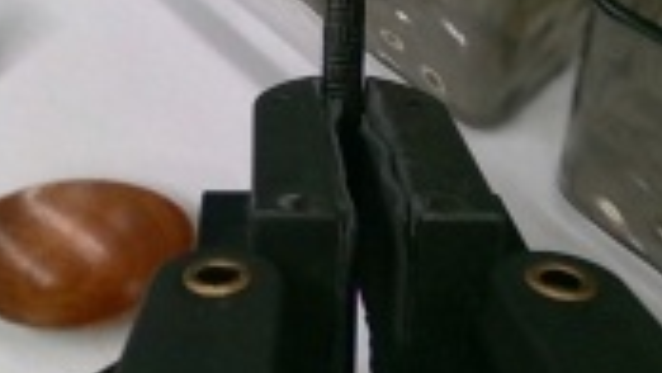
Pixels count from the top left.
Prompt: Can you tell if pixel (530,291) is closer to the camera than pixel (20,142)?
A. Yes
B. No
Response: A.

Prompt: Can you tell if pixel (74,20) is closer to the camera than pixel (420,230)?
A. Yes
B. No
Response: B.

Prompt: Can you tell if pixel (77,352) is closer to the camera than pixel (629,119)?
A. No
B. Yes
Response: A.

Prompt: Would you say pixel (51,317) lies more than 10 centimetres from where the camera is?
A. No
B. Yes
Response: B.

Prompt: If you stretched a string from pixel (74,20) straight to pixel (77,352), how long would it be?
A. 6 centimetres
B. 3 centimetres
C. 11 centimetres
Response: C.

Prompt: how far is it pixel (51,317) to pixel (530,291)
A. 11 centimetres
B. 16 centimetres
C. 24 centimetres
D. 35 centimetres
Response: B.

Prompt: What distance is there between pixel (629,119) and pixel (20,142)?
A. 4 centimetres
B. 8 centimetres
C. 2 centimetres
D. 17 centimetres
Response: D.

